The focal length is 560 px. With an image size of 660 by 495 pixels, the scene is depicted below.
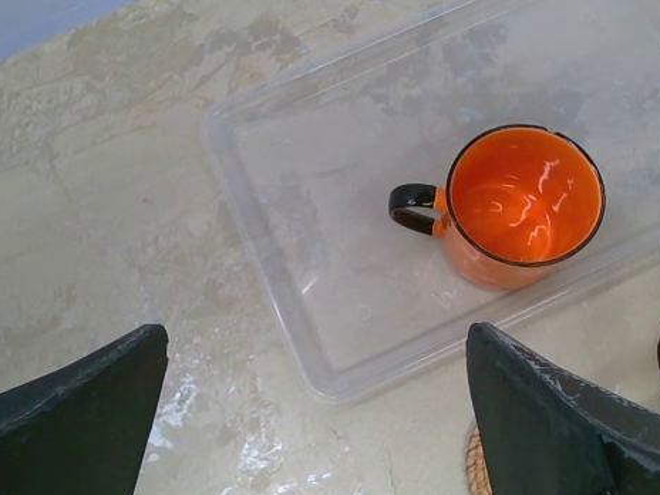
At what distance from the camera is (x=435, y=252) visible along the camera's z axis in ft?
1.303

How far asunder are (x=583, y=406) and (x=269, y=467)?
1.031 feet

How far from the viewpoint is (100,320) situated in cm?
40.7

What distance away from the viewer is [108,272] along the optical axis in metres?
0.417

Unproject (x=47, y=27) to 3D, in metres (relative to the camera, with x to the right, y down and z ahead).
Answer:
(-0.246, -0.191, 0.483)

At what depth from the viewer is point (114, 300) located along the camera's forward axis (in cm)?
41.0

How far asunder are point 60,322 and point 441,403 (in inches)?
11.00

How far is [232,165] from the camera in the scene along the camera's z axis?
43.2 centimetres

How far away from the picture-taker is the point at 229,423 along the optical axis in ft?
1.238

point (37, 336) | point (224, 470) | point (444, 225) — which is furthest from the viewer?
point (37, 336)

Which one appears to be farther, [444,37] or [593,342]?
[444,37]

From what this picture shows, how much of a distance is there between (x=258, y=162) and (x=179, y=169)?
6.2cm

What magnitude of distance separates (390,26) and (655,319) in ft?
0.990

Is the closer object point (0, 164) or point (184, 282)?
point (184, 282)

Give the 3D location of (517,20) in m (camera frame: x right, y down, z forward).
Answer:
(0.154, -0.186, 0.446)

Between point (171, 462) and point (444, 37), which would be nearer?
point (171, 462)

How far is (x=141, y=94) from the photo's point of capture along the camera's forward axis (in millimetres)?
459

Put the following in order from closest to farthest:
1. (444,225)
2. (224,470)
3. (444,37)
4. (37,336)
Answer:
(444,225), (224,470), (37,336), (444,37)

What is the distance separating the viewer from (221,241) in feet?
1.363

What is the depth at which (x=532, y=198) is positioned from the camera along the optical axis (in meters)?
0.378

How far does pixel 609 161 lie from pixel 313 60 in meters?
0.244

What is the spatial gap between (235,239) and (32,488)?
334 millimetres

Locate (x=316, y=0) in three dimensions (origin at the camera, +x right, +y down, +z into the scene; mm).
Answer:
(-11, -211, 470)
